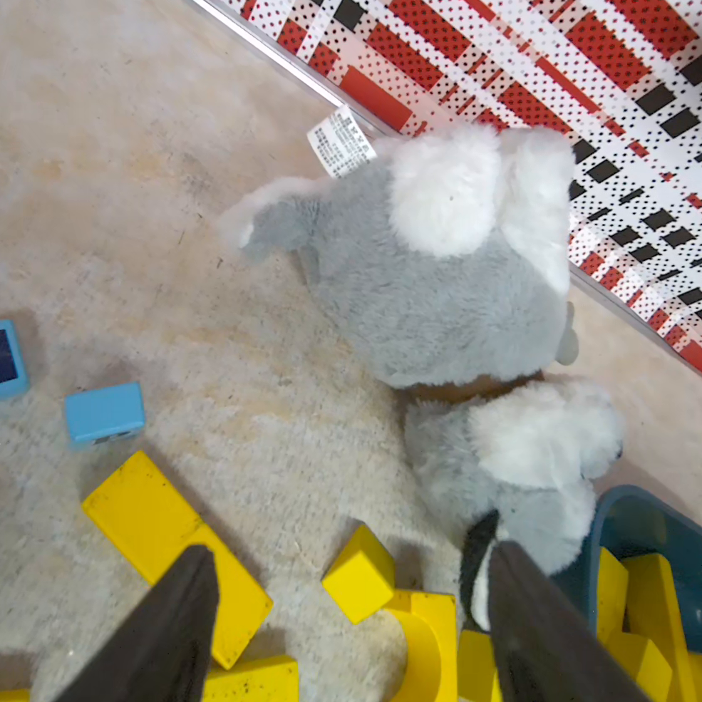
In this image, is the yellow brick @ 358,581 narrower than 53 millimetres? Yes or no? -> yes
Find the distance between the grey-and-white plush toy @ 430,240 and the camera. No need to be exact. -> approx. 232 millimetres
